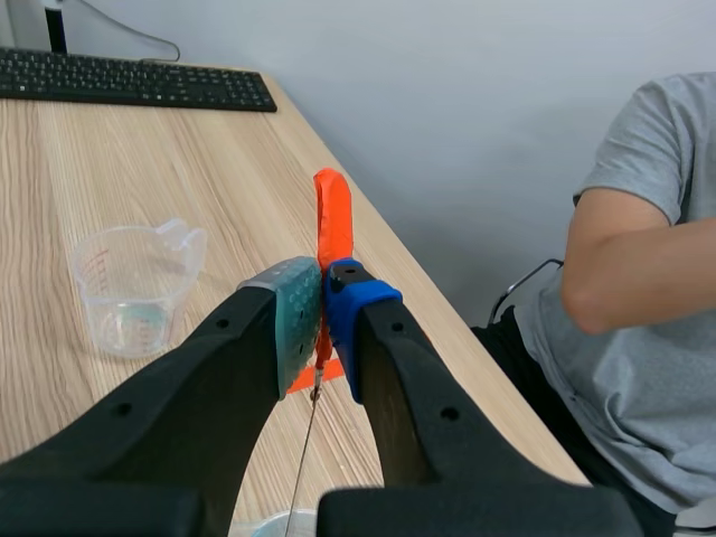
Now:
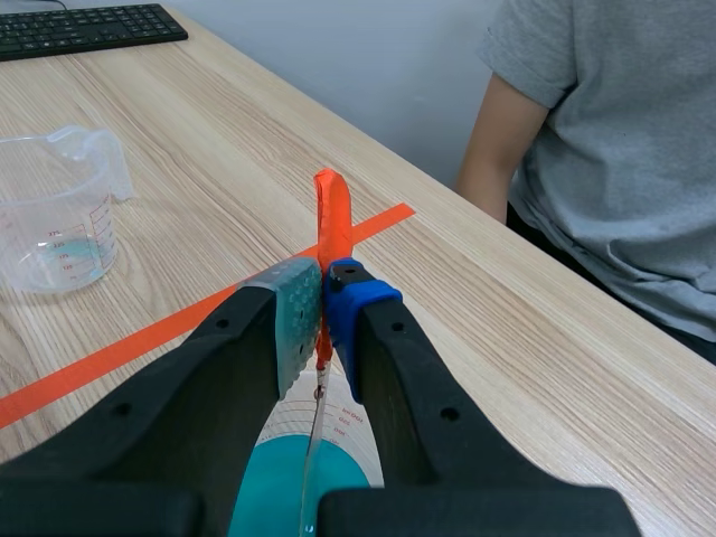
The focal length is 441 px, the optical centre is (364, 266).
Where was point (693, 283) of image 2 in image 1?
[668, 456]
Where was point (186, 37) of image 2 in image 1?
[274, 111]
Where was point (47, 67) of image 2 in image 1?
[154, 118]
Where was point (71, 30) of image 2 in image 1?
[181, 87]
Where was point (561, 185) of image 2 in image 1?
[568, 331]
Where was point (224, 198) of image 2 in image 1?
hidden
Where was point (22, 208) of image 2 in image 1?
[131, 305]
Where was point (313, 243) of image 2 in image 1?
hidden
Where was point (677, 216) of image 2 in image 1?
[663, 395]
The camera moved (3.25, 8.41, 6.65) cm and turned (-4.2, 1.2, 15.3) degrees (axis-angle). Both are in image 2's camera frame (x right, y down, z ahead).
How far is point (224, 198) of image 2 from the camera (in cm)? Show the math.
Same point in image 1: hidden, so can't triangulate
Estimated depth ~ 42.2 cm
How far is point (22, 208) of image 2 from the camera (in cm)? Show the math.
Same point in image 1: (131, 305)
Lens distortion: small
Corrected for the turn = (131, 305) rotated by (4.2, -1.2, -15.3) degrees = (136, 335)
Parallax in y = 335 - 208 = 127 px
Pixels from centre = 335 - 266 = 69 px
Depth = (focal length * move down - pixels from centre * move ahead) / parallax = (441 * 8.41 - 69 * 6.65) / 127 = (3708.81 - 458.85) / 127 = 3249.96 / 127 = 25.6 cm
